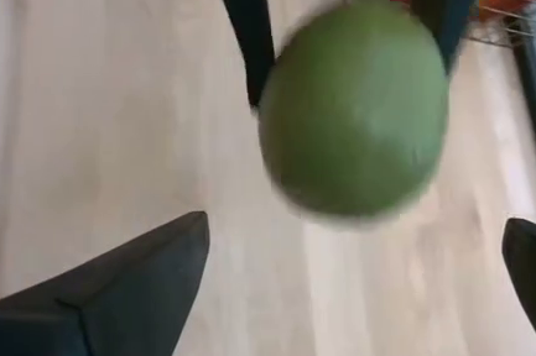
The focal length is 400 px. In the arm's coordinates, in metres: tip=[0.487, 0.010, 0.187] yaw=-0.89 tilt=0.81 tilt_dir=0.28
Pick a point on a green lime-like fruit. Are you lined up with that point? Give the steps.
Green lime-like fruit: pixel (354, 95)
Going straight down, the gripper lands at: (361, 228)
Gap right in the picture: about -0.018 m
Gap up in the picture: about 0.019 m
Picture right, in the arm's axes = (cos(yaw), sin(yaw)) = (cos(-0.89), sin(-0.89)) = (0.629, -0.777)
Picture up, in the arm's axes = (-sin(yaw), cos(yaw)) = (0.777, 0.629)
Move = gap right * picture right + gap up * picture up = -0.018 * (0.629, -0.777) + 0.019 * (0.777, 0.629) = (0.003, 0.026) m
New position = tip + move = (0.487, 0.010) + (0.003, 0.026) = (0.490, 0.036) m
Length of the move = sqrt(0.003^2 + 0.026^2) = 0.026 m
Lined up (within 0.02 m)? 0.026 >= 0.02, so no
